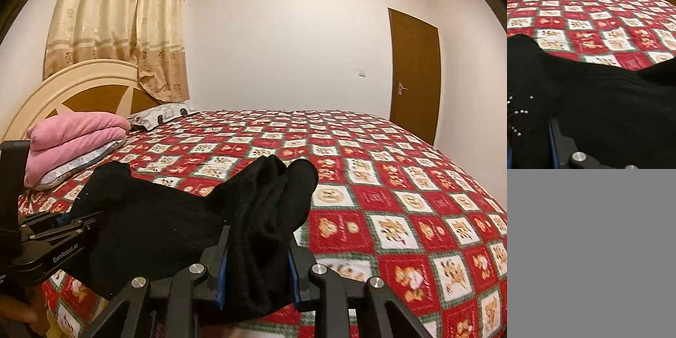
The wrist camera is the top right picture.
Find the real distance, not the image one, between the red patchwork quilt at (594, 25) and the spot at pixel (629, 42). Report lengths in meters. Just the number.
0.149

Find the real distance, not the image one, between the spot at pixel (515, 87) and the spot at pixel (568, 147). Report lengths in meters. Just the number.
0.049

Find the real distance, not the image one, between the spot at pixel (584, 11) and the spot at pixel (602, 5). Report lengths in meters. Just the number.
0.160

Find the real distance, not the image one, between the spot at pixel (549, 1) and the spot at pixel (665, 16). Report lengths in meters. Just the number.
0.580

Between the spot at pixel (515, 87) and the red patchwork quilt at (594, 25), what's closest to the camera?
spot at pixel (515, 87)

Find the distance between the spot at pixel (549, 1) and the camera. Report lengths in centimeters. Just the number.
75.3

